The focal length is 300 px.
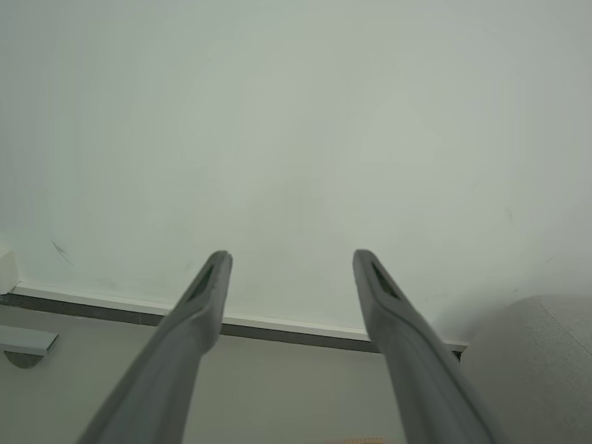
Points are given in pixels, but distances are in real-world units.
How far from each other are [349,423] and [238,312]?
339mm

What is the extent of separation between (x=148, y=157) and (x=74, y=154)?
0.439 ft

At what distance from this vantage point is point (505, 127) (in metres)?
0.551

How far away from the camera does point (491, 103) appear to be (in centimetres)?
53.1

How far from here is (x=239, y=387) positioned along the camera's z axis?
0.624 metres

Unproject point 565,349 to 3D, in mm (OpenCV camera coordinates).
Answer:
(437, 207, 473)

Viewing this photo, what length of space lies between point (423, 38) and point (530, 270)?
575mm

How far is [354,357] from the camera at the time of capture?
76.5 centimetres

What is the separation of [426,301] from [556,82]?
49.8cm

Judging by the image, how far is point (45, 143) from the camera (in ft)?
1.664

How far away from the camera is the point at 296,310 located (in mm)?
713

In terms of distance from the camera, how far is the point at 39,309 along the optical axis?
0.655m

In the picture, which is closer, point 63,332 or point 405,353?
point 405,353

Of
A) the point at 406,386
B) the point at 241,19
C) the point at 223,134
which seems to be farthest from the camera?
the point at 223,134

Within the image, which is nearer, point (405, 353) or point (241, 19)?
point (405, 353)

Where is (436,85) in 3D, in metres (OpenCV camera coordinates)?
(0.233, -0.228, 0.513)

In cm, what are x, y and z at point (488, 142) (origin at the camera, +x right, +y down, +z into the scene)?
(35.3, -14.5, 56.1)

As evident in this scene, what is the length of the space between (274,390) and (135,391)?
667mm

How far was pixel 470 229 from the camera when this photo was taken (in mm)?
640

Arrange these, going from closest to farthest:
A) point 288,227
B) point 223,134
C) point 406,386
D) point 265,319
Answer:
1. point 406,386
2. point 223,134
3. point 288,227
4. point 265,319

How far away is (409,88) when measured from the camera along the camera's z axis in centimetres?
51.2

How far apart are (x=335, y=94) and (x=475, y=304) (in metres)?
0.607

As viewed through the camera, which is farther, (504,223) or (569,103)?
(504,223)
